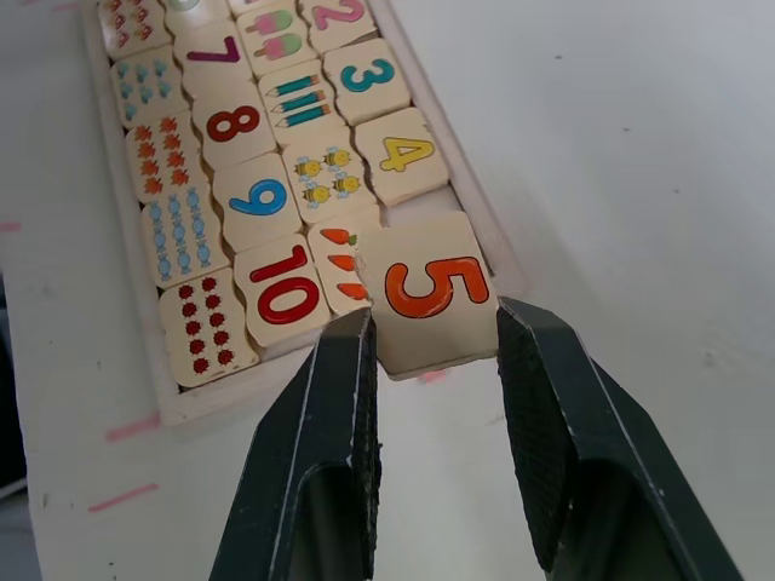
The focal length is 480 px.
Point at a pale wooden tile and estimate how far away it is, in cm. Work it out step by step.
Position in the image: (424, 271)
Opposite edges: (412, 224), (446, 366)
Apparent size = sqrt((446 - 412)**2 + (366 - 224)**2) = 146 px
Actual size ~ 3.3 cm
Distance = focal length * actual size / apparent size = 480 * 3.3 / 146 = 10.8 cm
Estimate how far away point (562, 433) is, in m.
0.064
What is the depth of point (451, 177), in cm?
17.5
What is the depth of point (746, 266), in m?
0.160
